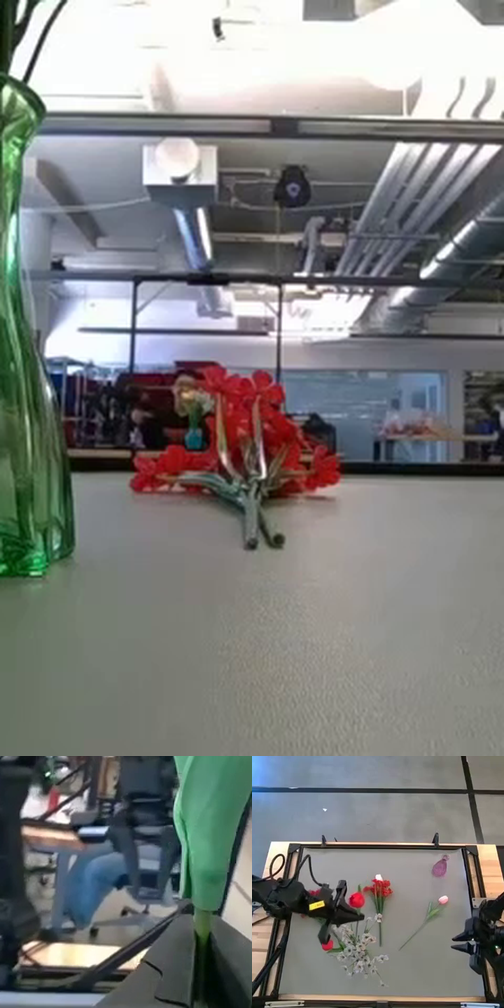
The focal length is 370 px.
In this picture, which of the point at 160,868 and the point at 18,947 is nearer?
the point at 160,868

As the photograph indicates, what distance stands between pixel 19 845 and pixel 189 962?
1.903 ft

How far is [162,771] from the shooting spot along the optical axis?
1.256 ft

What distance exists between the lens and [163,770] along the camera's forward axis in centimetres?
38.3

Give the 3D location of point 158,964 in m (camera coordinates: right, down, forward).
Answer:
(0.007, 0.016, 0.073)

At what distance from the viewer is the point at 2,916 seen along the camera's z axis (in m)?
0.63

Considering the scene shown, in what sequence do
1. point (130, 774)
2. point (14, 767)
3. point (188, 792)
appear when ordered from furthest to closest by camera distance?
point (14, 767)
point (130, 774)
point (188, 792)

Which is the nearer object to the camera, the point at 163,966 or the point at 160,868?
the point at 163,966

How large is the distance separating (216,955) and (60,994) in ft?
2.14

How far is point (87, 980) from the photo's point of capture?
2.293ft

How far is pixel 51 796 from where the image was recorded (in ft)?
6.94

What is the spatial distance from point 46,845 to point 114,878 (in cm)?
62.3

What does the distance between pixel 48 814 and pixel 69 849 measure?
0.31 m

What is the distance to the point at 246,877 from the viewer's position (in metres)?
4.10

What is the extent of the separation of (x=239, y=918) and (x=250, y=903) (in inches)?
15.74

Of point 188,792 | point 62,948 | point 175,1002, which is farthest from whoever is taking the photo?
point 62,948

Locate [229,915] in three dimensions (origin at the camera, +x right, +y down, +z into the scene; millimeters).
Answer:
(922, 299, 3168)

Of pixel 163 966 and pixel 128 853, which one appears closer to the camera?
pixel 163 966

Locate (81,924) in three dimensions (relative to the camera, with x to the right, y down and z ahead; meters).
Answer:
(-0.265, 0.264, 2.317)

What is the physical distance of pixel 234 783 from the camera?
3.39 inches

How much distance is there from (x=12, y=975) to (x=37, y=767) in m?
0.36

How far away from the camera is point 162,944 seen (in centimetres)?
8.3

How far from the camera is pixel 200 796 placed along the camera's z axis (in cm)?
8.8
